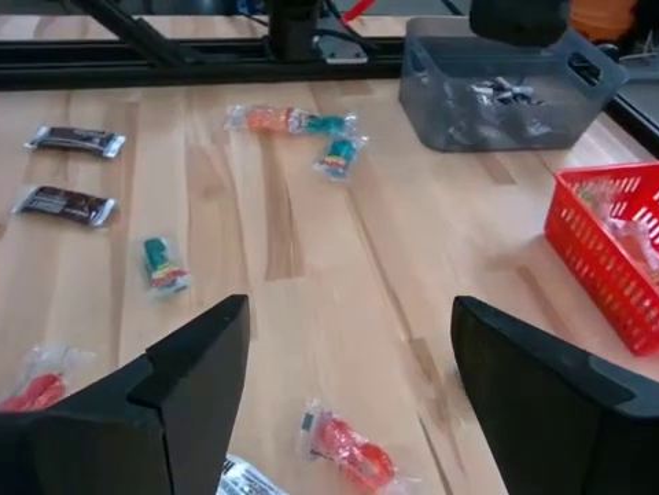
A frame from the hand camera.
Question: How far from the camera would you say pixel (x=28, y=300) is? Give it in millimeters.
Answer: 291

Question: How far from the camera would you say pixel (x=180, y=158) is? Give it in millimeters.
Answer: 405

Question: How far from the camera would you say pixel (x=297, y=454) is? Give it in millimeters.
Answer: 246

